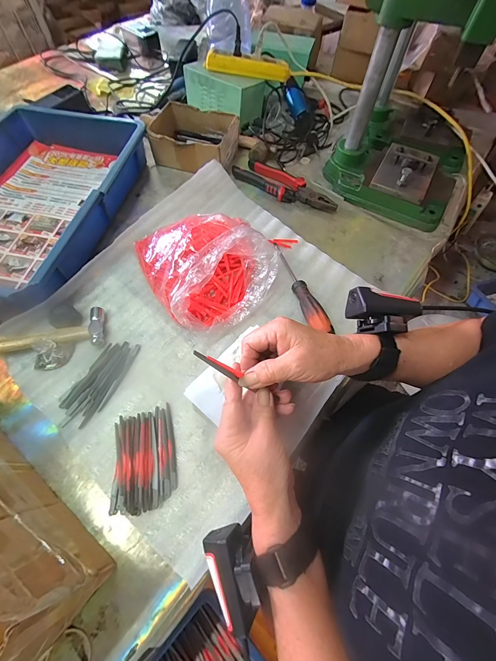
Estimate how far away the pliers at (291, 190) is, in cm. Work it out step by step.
Edges: (232, 166), (337, 209)
Real span across the view ≈ 23.1 cm
Apparent span = √((337 − 232)² + (209 − 166)²) = 113 px
Focal length ≈ 290 px
Depth = focal length × real span / apparent span = 290 × 23.1 / 113 = 59.3 cm
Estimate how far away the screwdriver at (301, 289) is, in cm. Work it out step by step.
Edges: (270, 240), (328, 333)
Real span across the view ≈ 17.7 cm
Apparent span = √((328 − 270)² + (333 − 240)²) = 110 px
Depth = focal length × real span / apparent span = 290 × 17.7 / 110 = 46.7 cm
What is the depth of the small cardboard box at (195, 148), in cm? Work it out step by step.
Edges: (146, 134), (239, 134)
Real span across the view ≈ 19.8 cm
Apparent span = 239 − 146 = 93 px
Depth = focal length × real span / apparent span = 290 × 19.8 / 93 = 61.7 cm
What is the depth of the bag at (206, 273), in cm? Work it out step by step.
Edges: (139, 263), (277, 263)
Real span across the view ≈ 21.0 cm
Apparent span = 277 − 139 = 138 px
Depth = focal length × real span / apparent span = 290 × 21.0 / 138 = 44.1 cm
